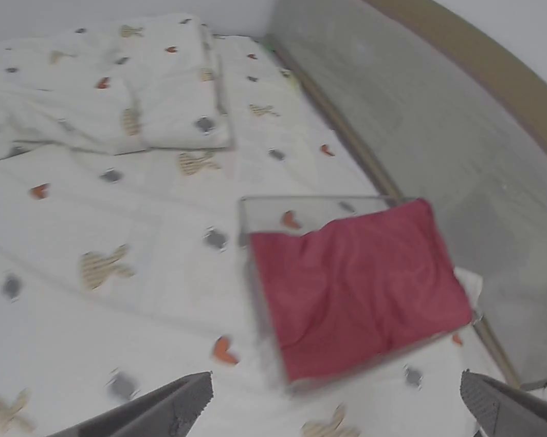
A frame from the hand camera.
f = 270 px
> depth of the point at (361, 277)
Measure in m. Just the number.
0.364
> So how far away from us is the point at (161, 350) in this picture in m? Just the number.
0.329
> Which is the more faraway one, the point at (163, 298) or the point at (360, 64)?
point at (360, 64)
> hey which is further back, the point at (532, 156) or the point at (427, 145)
point at (427, 145)
